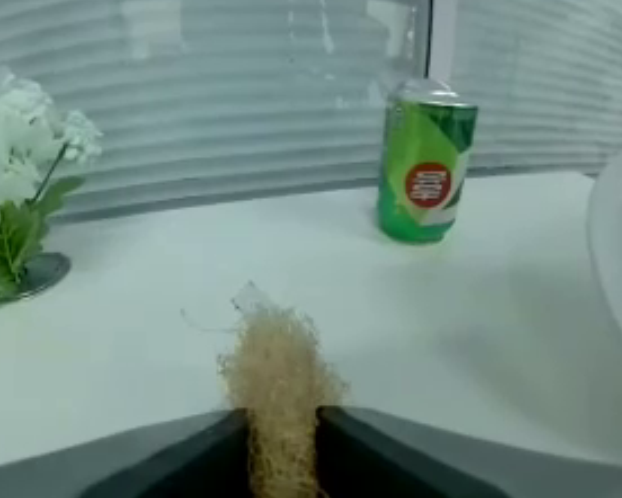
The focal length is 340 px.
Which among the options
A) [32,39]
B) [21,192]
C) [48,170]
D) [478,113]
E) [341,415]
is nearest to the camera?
[341,415]

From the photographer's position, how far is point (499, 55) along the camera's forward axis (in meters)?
0.403

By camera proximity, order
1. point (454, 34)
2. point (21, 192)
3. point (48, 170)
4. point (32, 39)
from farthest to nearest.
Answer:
point (454, 34) → point (32, 39) → point (48, 170) → point (21, 192)

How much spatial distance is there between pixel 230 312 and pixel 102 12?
31.6 cm

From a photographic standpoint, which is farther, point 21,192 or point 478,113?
point 478,113

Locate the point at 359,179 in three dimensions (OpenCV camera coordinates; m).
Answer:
(0.064, -0.092, 0.439)

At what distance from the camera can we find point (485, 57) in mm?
400

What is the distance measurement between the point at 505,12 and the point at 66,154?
0.531 meters

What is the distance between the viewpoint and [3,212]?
163 millimetres

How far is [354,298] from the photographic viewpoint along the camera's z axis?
0.692ft

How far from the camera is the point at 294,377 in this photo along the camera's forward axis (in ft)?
0.327

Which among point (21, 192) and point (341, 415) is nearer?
point (341, 415)

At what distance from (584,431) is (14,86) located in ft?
1.241

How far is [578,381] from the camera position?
0.153 metres

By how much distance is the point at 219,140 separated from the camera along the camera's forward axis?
0.361 meters

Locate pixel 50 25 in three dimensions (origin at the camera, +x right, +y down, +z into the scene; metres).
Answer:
(-0.251, -0.221, 0.243)

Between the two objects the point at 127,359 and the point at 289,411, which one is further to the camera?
the point at 127,359

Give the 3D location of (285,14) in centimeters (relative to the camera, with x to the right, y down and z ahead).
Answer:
(-2.4, -24.6, 31.4)

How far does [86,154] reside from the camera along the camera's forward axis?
0.662ft

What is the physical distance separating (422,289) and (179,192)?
288mm

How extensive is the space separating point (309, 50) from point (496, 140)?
0.317 m

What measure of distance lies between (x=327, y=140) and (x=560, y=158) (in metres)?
0.447

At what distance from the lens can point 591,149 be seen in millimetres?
544
